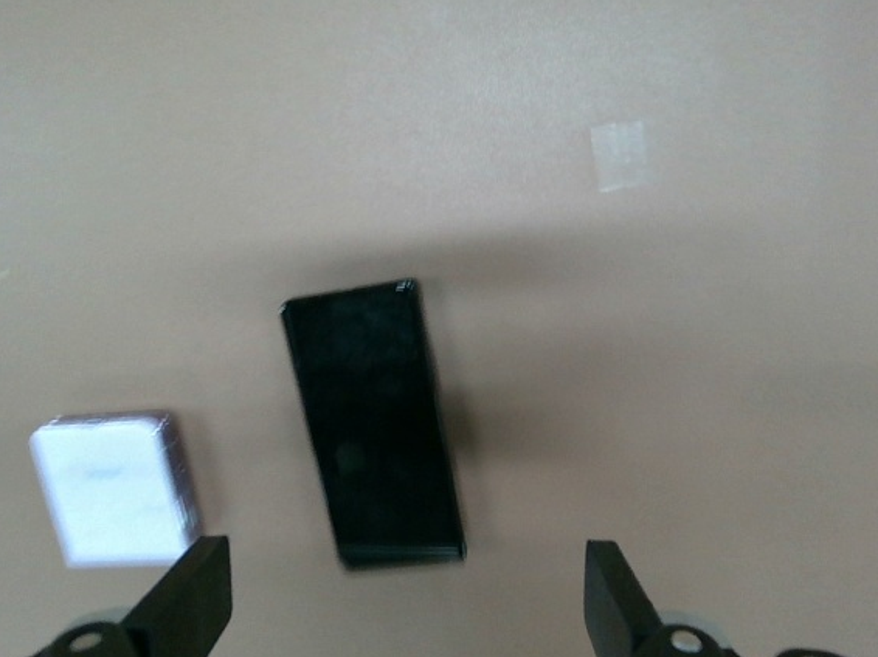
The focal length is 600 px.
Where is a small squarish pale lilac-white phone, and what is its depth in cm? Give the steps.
Location: (114, 487)
Edges: (98, 415), (137, 566)
Span in pixels = √((137 − 98)² + (566 − 415)²) = 156 px
Physical span ≈ 9.1 cm
Depth = focal length × physical span / span in pixels = 600 × 9.1 / 156 = 35.0 cm
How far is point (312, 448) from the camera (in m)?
0.32
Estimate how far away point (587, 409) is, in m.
0.31
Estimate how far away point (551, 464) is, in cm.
32.3
